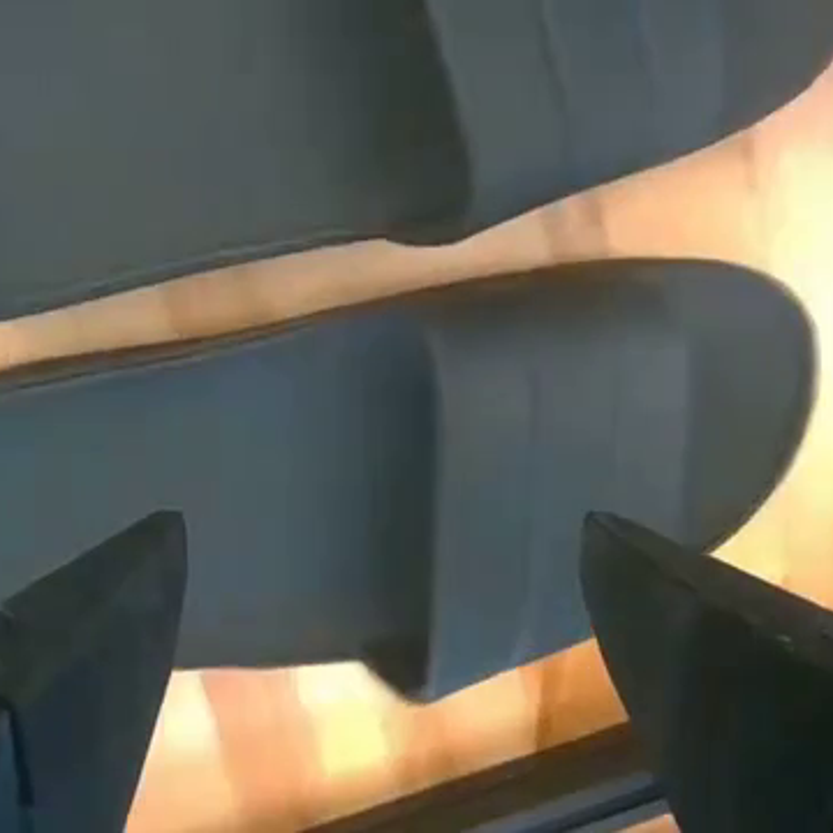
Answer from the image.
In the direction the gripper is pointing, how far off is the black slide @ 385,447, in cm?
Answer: It's 8.3 cm.
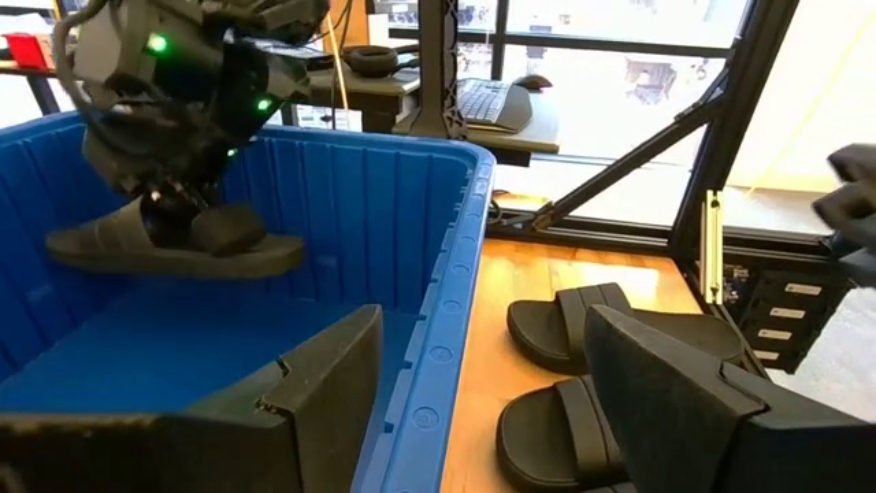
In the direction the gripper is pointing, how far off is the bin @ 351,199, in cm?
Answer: It's 27.5 cm.
